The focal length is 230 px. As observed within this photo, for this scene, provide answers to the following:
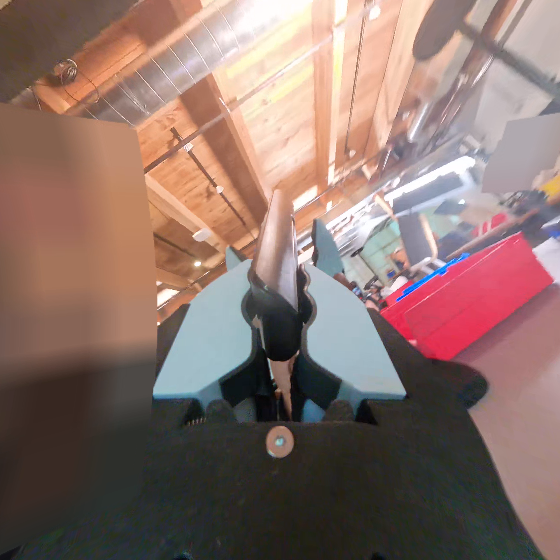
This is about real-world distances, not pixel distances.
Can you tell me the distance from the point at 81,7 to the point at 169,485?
5.789 ft

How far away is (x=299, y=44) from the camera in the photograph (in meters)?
2.524

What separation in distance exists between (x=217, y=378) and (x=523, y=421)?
0.291 meters

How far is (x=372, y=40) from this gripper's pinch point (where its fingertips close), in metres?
4.309

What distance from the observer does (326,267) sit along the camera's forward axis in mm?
194

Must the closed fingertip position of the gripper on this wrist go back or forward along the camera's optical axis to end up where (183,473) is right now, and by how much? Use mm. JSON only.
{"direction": "back", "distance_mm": 100}

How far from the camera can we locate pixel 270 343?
102mm

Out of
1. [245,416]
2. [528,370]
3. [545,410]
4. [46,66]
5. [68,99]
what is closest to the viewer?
[245,416]

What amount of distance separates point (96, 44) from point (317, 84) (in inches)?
91.65

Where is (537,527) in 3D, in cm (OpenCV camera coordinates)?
(15.3, 14.7, 14.0)

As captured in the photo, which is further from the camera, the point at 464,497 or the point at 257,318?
the point at 257,318

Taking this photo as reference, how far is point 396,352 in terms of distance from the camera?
2.96 inches

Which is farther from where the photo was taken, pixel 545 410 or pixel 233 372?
pixel 545 410

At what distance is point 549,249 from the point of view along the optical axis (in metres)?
0.607

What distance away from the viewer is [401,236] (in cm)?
141.3

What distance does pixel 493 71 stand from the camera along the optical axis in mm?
4005

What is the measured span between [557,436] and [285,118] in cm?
384.4

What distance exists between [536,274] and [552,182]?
8.508 ft

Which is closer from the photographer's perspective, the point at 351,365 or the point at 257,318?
the point at 351,365

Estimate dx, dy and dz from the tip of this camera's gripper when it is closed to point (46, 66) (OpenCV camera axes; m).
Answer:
(-0.985, -0.893, 0.845)

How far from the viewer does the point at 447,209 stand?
7.969 ft

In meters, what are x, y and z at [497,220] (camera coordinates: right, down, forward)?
(2.224, -0.611, 2.407)

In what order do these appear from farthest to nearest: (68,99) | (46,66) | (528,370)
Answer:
(68,99)
(46,66)
(528,370)

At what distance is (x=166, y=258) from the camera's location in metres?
4.353

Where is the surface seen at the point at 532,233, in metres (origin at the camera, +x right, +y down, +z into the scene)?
(2.270, -0.418, 2.113)

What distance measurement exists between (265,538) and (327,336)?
0.051 m

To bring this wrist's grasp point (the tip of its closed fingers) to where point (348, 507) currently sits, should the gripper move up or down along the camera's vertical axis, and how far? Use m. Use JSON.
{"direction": "down", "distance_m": 0.048}
